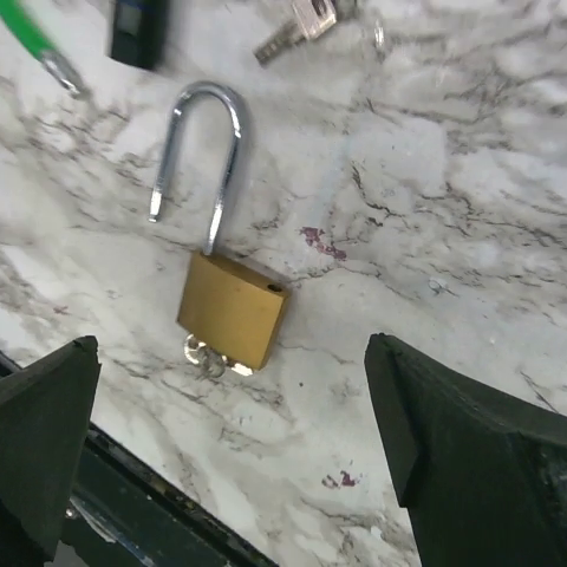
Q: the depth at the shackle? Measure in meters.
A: 0.228 m
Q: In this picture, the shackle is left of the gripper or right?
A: left
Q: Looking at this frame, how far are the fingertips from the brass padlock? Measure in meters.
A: 0.086 m
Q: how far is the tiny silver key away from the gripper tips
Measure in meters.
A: 0.141 m
